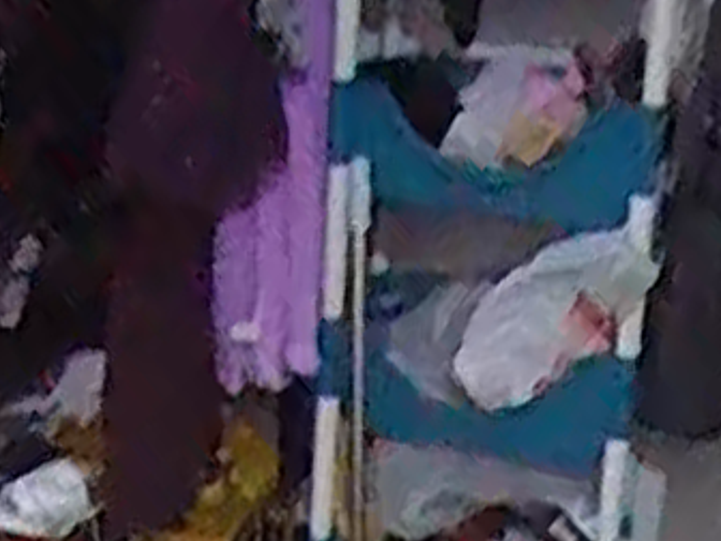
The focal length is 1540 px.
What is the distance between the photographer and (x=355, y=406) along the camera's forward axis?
200.5cm

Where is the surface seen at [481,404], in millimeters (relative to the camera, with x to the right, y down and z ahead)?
(152, 169, 1945)

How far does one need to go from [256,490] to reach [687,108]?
0.747m

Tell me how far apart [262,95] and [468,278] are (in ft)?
1.109

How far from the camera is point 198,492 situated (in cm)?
199.2

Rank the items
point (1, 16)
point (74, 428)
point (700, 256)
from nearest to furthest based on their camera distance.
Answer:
point (1, 16) → point (700, 256) → point (74, 428)

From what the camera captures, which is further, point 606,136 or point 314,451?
point 314,451

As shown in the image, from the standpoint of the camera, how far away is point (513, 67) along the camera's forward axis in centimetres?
179.3

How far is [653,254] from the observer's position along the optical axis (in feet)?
6.078

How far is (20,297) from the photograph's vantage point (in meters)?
1.940

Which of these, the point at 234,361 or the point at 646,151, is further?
the point at 234,361

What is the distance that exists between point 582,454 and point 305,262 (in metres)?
0.434

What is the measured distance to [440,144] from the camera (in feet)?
5.999

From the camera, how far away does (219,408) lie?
80.77 inches

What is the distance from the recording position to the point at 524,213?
1844mm

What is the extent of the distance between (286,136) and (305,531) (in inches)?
20.70

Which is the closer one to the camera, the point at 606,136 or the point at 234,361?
the point at 606,136

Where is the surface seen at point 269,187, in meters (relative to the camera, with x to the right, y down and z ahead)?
(-0.115, -0.104, 1.928)

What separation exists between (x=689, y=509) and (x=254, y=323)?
610 millimetres

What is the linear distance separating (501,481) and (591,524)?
13.5cm

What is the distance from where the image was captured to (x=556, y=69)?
1.784m

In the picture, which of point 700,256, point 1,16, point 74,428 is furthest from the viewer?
point 74,428

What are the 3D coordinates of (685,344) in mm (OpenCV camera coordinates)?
(403, 92, 1928)
